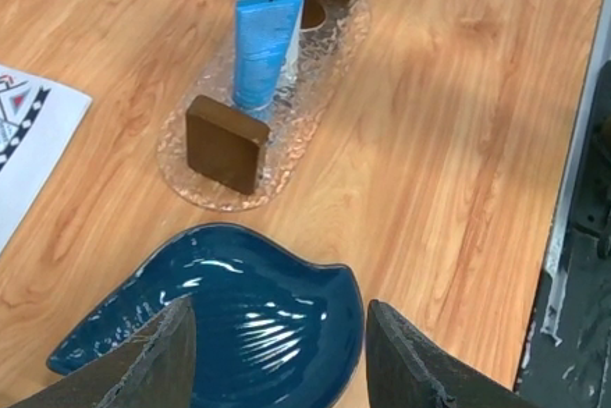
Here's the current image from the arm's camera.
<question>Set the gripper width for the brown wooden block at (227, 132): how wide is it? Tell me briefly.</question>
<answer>Around 62 millimeters, I'd say.</answer>
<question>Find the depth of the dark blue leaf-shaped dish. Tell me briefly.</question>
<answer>Around 432 millimeters.</answer>
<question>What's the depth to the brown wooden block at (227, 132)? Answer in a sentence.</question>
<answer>It's roughly 424 millimeters from the lens.</answer>
